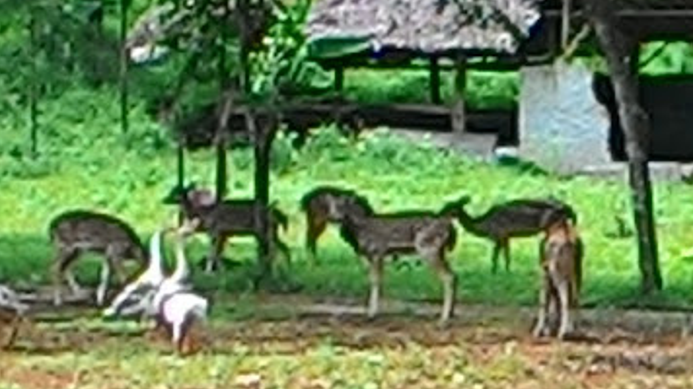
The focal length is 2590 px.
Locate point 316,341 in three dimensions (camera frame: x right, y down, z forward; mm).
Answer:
(-205, 997, 17595)

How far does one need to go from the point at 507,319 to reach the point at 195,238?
519 cm

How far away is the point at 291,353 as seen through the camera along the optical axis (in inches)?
656

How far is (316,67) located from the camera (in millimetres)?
37111

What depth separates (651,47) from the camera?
132 ft

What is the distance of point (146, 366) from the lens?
1584cm

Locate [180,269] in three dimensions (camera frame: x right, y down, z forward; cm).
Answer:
(-112, 50, 1737)

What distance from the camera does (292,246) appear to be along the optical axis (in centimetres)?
2507

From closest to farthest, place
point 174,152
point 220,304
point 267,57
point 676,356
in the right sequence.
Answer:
point 676,356 → point 220,304 → point 267,57 → point 174,152

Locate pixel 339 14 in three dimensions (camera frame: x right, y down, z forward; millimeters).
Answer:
(-99, -2597, 37439)

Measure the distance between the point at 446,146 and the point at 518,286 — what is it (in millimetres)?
15083

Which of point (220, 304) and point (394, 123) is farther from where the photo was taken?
point (394, 123)

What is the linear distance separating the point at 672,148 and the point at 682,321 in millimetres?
18034

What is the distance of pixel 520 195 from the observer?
1181 inches

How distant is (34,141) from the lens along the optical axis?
117ft

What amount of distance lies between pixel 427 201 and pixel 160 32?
5.16 m

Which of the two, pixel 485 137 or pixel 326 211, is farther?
pixel 485 137

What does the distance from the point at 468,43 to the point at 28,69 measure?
7.15 m

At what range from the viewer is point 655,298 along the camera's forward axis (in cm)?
2021

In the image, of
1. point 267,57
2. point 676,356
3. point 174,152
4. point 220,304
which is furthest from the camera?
point 174,152

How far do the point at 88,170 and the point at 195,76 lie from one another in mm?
10028

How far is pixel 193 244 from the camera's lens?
2409 cm

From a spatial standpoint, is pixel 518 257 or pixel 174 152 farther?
pixel 174 152
